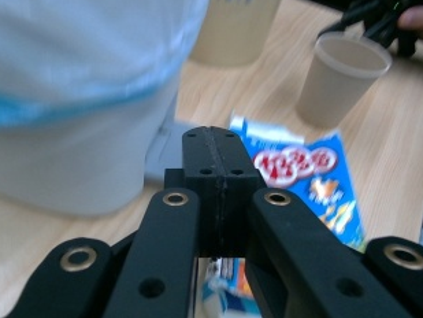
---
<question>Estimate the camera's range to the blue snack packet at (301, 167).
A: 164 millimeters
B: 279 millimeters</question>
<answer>B: 279 millimeters</answer>
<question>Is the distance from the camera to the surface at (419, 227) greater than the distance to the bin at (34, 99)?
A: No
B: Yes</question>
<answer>B: Yes</answer>
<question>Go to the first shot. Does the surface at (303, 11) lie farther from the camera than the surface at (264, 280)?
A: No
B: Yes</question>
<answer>B: Yes</answer>
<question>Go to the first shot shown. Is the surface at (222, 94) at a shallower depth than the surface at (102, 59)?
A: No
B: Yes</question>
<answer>A: No</answer>
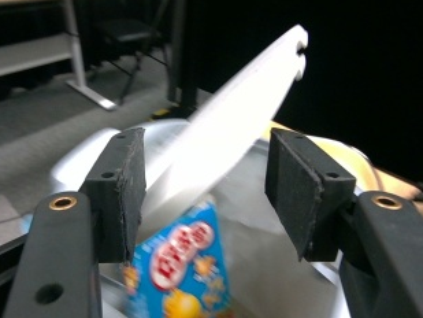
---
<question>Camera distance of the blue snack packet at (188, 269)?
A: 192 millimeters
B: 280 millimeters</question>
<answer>B: 280 millimeters</answer>
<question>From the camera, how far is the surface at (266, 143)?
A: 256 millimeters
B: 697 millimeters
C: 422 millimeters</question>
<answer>A: 256 millimeters</answer>
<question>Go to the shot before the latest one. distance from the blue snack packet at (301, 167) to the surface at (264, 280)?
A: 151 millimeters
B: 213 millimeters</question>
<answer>B: 213 millimeters</answer>
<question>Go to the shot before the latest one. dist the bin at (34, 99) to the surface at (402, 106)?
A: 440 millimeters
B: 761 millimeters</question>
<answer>A: 440 millimeters</answer>
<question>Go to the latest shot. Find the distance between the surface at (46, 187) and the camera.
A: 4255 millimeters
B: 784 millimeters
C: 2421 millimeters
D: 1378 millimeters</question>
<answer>D: 1378 millimeters</answer>
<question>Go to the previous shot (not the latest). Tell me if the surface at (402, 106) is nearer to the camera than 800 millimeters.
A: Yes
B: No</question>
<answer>A: Yes</answer>
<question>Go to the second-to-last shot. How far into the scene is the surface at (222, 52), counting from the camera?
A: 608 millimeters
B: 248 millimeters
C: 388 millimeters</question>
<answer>C: 388 millimeters</answer>
